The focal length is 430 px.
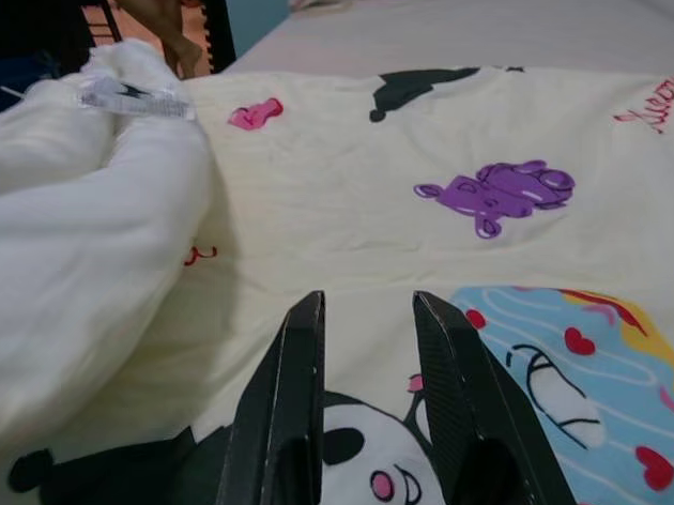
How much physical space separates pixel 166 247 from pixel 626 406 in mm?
216

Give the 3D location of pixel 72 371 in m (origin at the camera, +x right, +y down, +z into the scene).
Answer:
(-0.101, 0.046, 0.169)

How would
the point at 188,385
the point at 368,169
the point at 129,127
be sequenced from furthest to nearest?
1. the point at 368,169
2. the point at 129,127
3. the point at 188,385

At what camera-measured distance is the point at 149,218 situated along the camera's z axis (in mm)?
220

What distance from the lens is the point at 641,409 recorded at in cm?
18.2

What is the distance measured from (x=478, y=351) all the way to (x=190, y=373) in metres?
0.17

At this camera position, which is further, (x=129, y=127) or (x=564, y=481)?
(x=129, y=127)

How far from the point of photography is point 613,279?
0.26m

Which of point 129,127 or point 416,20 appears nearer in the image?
point 129,127

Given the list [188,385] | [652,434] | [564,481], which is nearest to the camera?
[564,481]

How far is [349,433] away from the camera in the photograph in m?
0.18

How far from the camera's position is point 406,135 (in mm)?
439

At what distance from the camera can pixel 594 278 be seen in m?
0.26

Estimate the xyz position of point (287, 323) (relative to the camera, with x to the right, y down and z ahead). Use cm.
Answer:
(-1.0, 1.4, 8.9)

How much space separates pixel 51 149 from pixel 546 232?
1.067 ft

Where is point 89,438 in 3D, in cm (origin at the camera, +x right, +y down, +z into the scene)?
(-11.1, 8.3, 19.7)

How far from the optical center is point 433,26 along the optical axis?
0.96 metres

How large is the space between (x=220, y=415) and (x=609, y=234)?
262 mm

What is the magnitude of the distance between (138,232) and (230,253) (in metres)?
0.10

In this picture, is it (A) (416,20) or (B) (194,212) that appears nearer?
(B) (194,212)

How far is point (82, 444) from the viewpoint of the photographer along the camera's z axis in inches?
7.69

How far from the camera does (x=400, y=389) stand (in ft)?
0.65

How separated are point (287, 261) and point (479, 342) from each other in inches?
8.73
